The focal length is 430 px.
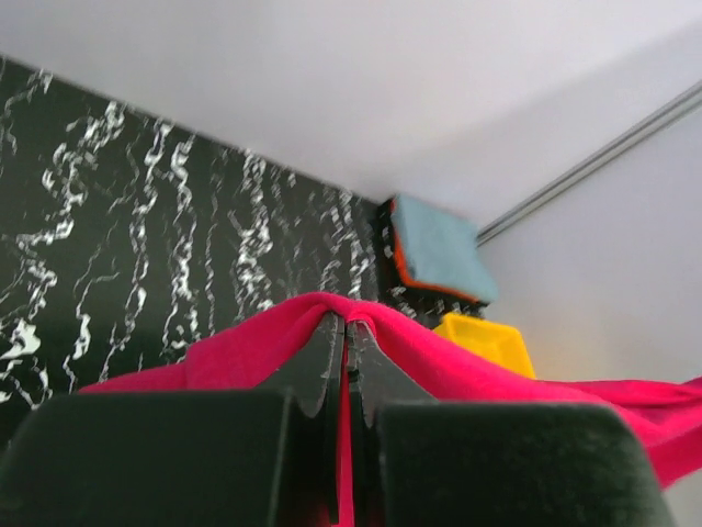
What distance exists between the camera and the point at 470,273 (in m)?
0.962

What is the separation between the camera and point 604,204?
2.984ft

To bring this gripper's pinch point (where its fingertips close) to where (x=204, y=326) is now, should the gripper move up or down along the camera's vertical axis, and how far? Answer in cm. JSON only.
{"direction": "down", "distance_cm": 6.1}

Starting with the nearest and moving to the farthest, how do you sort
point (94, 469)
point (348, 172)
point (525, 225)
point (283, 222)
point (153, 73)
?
point (94, 469) → point (153, 73) → point (283, 222) → point (348, 172) → point (525, 225)

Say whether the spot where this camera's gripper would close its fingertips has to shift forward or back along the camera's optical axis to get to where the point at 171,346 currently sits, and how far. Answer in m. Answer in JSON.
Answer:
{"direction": "forward", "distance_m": 0.392}

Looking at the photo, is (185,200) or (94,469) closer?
(94,469)

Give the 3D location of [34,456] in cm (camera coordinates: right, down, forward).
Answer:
(-2.3, 1.4, 3.1)

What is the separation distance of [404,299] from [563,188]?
0.466 metres

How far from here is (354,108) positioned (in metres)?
0.747

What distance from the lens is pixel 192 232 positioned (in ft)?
2.106

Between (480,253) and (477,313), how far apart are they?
0.198 m

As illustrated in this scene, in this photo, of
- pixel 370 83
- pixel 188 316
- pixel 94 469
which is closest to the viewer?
pixel 94 469

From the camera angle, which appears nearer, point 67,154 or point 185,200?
point 67,154

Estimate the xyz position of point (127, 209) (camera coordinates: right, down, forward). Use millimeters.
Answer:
(-316, -82, 597)

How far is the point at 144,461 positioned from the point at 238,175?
77.2 cm

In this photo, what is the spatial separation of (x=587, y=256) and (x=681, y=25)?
434 millimetres

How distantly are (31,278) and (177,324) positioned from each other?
168 millimetres

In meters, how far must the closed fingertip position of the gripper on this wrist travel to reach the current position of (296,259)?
0.606

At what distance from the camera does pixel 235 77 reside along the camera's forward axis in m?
0.667

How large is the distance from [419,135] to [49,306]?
0.655 metres

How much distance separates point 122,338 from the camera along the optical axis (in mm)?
509

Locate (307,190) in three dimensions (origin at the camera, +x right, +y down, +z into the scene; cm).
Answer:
(-8.9, -15.3, 85.3)

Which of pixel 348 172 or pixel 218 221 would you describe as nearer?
pixel 218 221

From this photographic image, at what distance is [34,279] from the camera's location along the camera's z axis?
1.585 feet

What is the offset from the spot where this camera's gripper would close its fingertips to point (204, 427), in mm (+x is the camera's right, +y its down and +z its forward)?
(-9, -7, -117)

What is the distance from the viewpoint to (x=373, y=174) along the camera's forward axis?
2.959 ft

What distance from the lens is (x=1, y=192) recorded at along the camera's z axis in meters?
0.506
